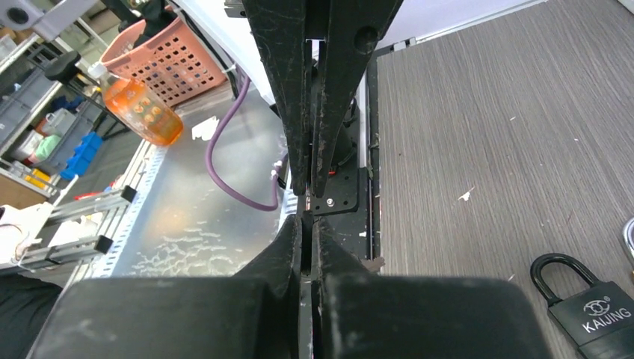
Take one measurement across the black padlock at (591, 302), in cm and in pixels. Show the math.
True size ≈ 5.4 cm
Edges: (561, 328), (615, 283)
Size in the image = √((615 - 561)² + (328 - 283)²) = 70 px
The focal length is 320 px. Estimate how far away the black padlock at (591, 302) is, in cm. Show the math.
Depth = focal length · true size / size in the image = 320 · 5.4 / 70 = 24.7 cm
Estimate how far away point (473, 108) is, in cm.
42.6
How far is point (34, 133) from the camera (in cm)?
295.2
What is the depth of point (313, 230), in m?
0.121
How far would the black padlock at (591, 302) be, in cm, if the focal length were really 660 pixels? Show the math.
Depth = focal length · true size / size in the image = 660 · 5.4 / 70 = 50.9 cm
